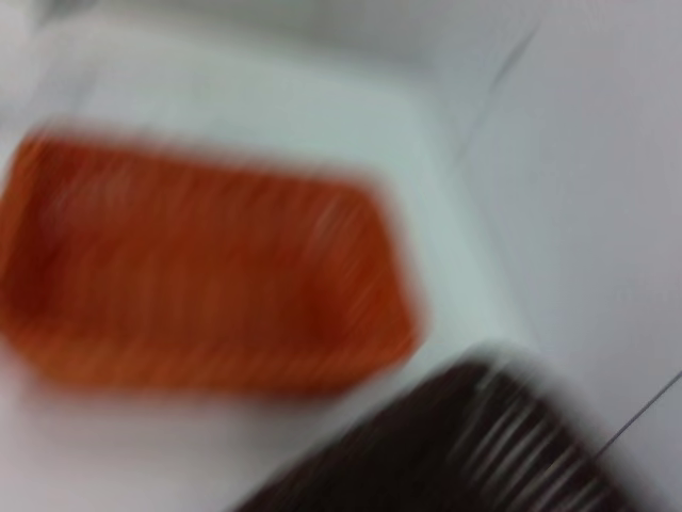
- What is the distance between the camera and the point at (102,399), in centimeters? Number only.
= 46.7
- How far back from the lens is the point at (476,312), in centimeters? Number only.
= 69.1
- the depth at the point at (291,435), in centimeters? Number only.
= 49.7
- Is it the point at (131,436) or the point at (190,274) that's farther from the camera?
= point at (190,274)
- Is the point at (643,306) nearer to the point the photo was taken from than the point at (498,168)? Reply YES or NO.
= YES
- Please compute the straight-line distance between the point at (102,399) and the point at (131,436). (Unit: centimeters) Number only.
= 3.6
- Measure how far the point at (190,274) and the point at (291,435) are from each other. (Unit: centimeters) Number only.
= 16.8
